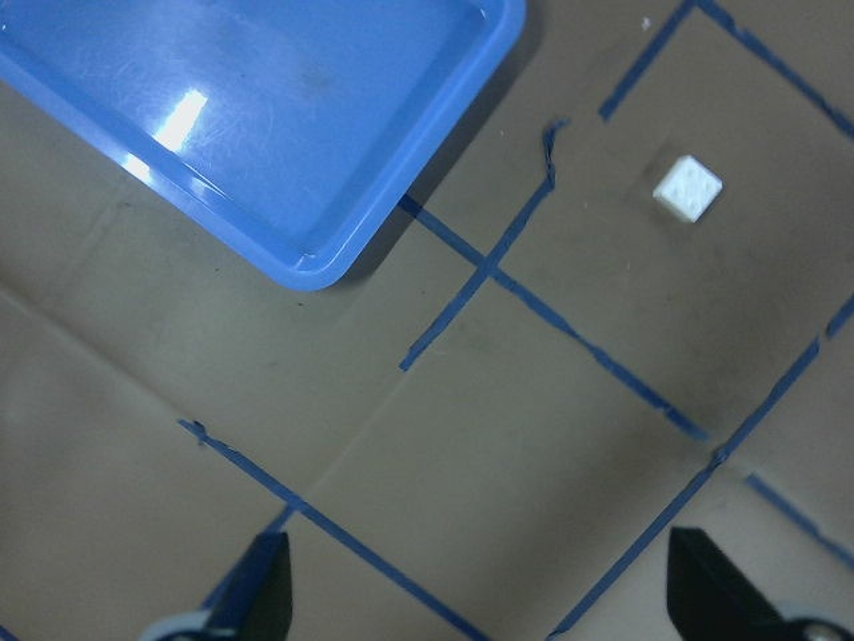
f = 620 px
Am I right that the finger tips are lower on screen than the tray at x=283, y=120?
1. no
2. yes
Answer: 2
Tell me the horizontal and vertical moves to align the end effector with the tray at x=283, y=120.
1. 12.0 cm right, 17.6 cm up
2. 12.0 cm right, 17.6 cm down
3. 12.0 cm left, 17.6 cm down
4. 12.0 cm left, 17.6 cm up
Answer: 4
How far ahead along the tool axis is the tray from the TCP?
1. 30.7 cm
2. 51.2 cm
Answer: 1
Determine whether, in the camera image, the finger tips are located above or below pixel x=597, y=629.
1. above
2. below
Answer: 1
